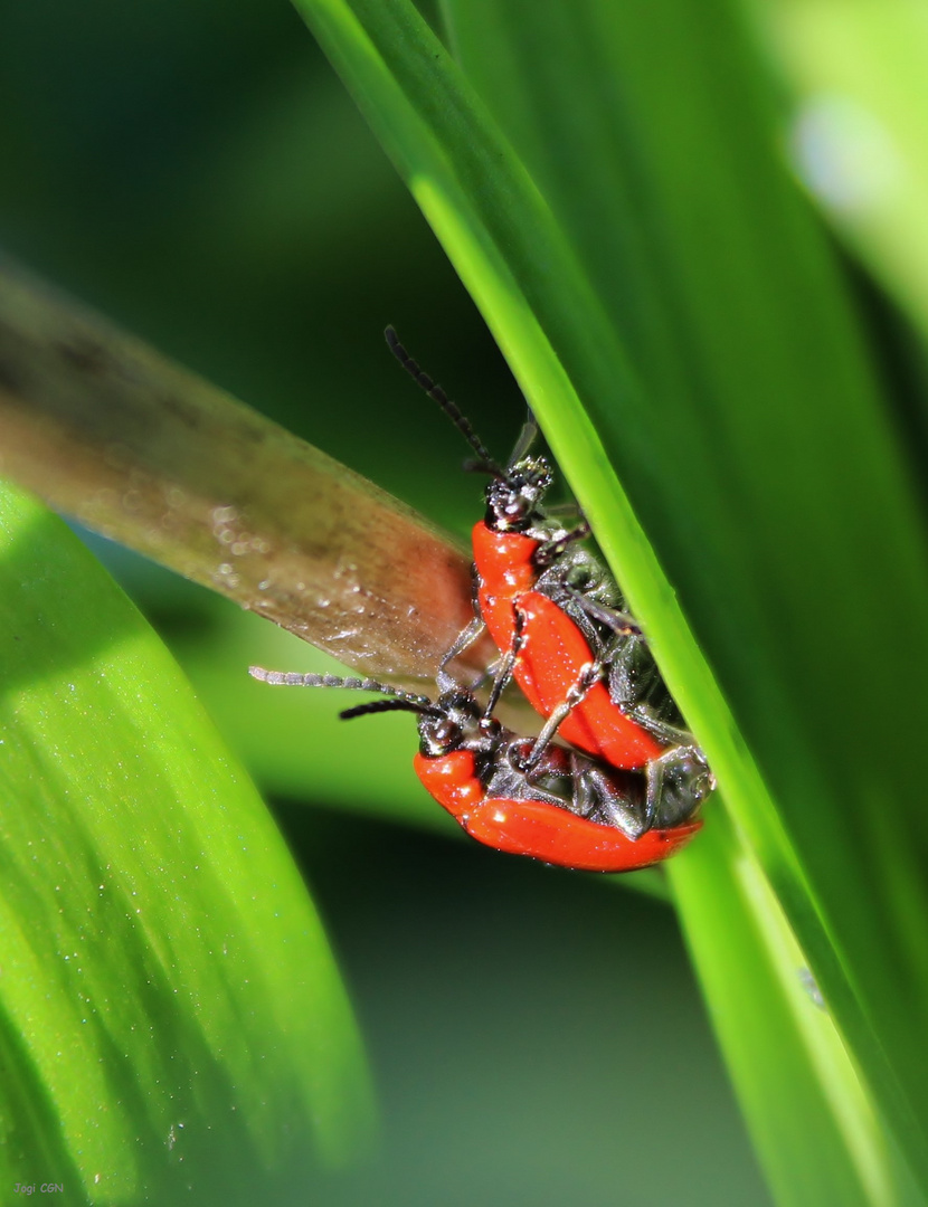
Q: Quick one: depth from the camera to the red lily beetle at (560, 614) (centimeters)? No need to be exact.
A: Close to 3 centimetres.
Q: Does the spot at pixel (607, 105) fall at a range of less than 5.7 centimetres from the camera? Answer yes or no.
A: yes
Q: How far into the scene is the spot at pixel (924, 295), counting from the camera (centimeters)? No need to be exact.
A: Roughly 3 centimetres.
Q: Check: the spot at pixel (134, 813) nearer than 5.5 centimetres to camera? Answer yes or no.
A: yes
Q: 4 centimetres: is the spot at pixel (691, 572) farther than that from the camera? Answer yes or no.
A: no
